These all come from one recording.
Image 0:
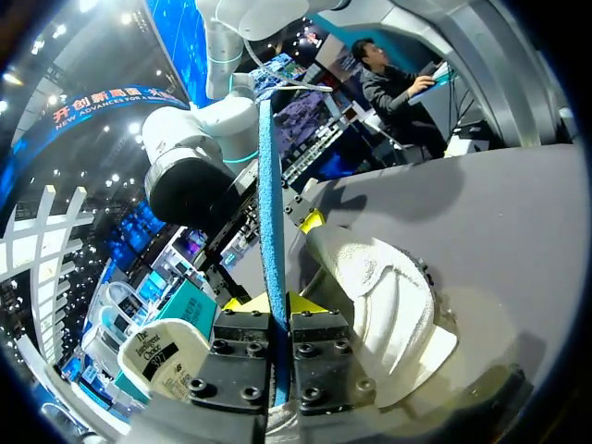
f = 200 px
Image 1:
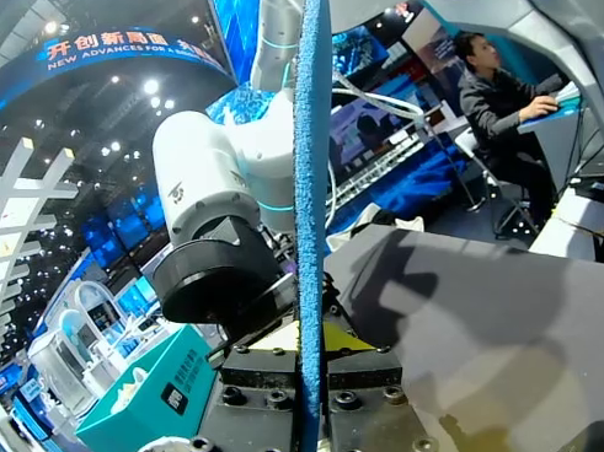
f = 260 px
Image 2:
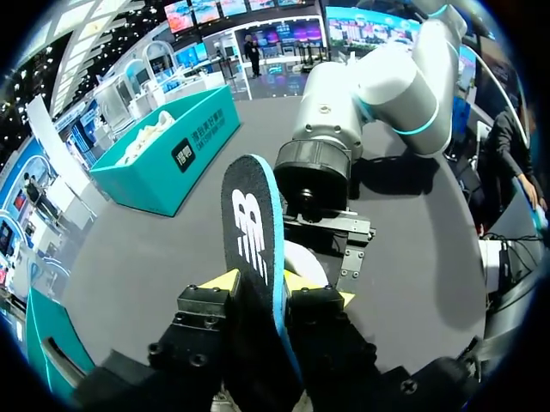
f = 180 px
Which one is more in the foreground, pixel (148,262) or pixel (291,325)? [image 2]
pixel (291,325)

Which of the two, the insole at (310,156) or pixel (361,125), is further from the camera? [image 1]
pixel (361,125)

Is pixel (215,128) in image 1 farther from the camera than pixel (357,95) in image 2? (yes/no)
yes

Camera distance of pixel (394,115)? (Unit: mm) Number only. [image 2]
167

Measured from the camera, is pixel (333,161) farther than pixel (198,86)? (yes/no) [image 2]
no

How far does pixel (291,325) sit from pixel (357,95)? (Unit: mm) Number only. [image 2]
255

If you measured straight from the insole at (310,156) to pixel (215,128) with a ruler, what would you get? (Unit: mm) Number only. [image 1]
267

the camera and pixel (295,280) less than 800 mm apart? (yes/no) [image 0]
yes

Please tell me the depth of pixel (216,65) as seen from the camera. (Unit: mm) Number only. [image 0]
362

